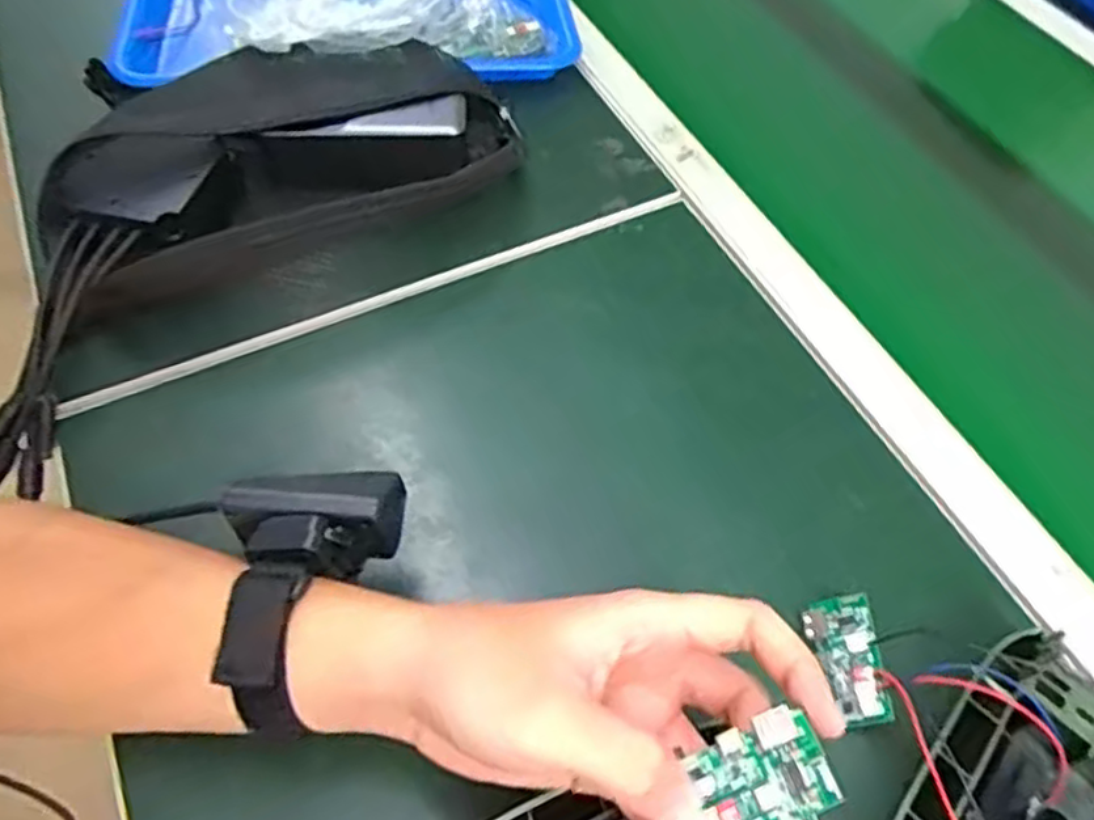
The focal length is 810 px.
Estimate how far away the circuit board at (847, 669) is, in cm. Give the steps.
Edge pixels: (832, 596), (861, 728)
Actual span ~ 6.3 cm
Apparent span = sqrt((861 - 832)**2 + (728 - 596)**2) = 135 px
Distance = focal length * actual span / apparent span = 810 * 6.3 / 135 = 37.8 cm
